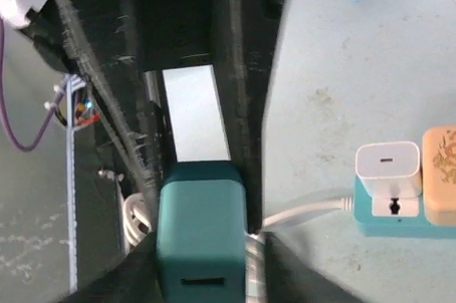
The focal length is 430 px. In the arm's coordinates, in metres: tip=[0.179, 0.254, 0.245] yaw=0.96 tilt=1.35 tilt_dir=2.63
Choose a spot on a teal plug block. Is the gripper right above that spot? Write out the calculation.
Teal plug block: at (203, 198)
Spot straight below the gripper: (209, 240)
Offset right in the image ≈ 0.007 m
Offset up in the image ≈ 0.006 m
Image right, in the arm's axes = (cos(yaw), sin(yaw)) = (cos(0.96), sin(0.96)) = (0.574, 0.819)
Image up, in the arm's axes = (-sin(yaw), cos(yaw)) = (-0.819, 0.574)
Move = offset right × image right + offset up × image up = 0.007 × (0.574, 0.819) + 0.006 × (-0.819, 0.574) = (-0.001, 0.009) m
New position = tip + move = (0.179, 0.254) + (-0.001, 0.009) = (0.178, 0.263) m
Distance to move = √((-0.001)² + 0.009²) = 0.009 m
Lined up (within 0.02 m)? 0.009 < 0.02, so yes
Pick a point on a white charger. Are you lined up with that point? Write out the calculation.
White charger: at (387, 160)
Spot straight below the gripper: (209, 240)
Offset right in the image ≈ 0.062 m
Offset up in the image ≈ 0.100 m
Image right, in the arm's axes = (cos(yaw), sin(yaw)) = (cos(0.96), sin(0.96)) = (0.574, 0.819)
Image up, in the arm's axes = (-sin(yaw), cos(yaw)) = (-0.819, 0.574)
Move = offset right × image right + offset up × image up = 0.062 × (0.574, 0.819) + 0.100 × (-0.819, 0.574) = (-0.046, 0.108) m
New position = tip + move = (0.179, 0.254) + (-0.046, 0.108) = (0.133, 0.362) m
Distance to move = √((-0.046)² + 0.108²) = 0.117 m
Lined up (within 0.02 m)? 0.117 ≥ 0.02, so no
